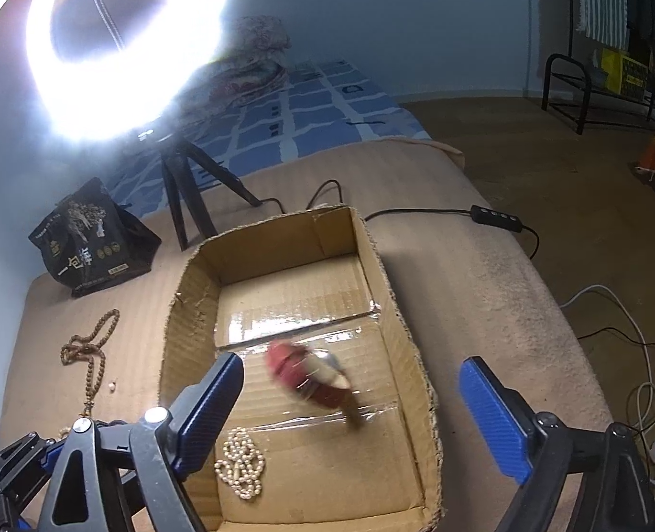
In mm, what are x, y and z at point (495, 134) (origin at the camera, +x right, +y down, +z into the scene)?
(731, -594, 1057)

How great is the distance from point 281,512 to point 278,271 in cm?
22.8

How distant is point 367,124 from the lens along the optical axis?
1.792 ft

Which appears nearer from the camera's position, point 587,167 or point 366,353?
point 366,353

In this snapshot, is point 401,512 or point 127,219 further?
point 127,219

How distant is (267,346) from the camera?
25.2 cm

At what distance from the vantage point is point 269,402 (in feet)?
0.708

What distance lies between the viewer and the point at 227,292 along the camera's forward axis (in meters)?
0.301

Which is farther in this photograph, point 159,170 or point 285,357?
point 159,170

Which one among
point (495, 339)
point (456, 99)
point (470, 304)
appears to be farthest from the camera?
point (456, 99)

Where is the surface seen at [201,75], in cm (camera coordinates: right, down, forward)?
(-43.8, -64.2, 77.7)

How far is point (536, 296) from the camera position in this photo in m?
0.227

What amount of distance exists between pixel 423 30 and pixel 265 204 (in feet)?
4.762

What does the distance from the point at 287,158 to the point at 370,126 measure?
178 millimetres

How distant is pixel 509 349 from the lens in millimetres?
200

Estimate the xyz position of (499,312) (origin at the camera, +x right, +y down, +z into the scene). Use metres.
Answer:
(0.150, 0.041, 0.224)

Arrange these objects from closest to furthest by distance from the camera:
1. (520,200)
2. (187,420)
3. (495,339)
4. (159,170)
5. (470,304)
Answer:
(187,420), (495,339), (470,304), (159,170), (520,200)

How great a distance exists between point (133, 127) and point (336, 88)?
0.730 m

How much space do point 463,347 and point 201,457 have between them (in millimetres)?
208

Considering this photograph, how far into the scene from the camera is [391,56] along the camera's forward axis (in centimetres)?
122.7

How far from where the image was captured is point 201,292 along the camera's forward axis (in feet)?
0.891

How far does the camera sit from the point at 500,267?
0.256m

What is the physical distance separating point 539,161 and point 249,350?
1198 mm
